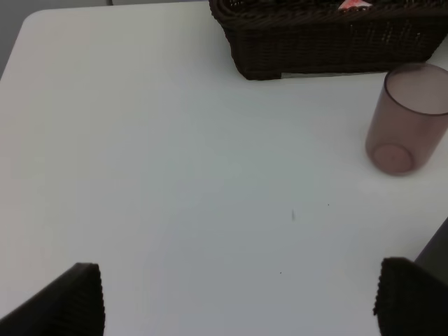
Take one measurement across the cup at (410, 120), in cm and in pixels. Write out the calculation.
Physical span ≈ 11.8 cm
Edge pixels: (393, 175), (428, 63)
Span in the image = √((428 − 393)² + (175 − 63)²) = 117 px
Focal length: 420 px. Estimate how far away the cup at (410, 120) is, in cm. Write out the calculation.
Depth = focal length × physical span ÷ span in the image = 420 × 11.8 ÷ 117 = 42.4 cm
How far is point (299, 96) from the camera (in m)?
0.55
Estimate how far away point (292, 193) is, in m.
0.45
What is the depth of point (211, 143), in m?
0.50
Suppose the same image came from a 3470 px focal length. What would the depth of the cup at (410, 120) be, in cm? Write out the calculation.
Depth = focal length × physical span ÷ span in the image = 3470 × 11.8 ÷ 117 = 350.0 cm
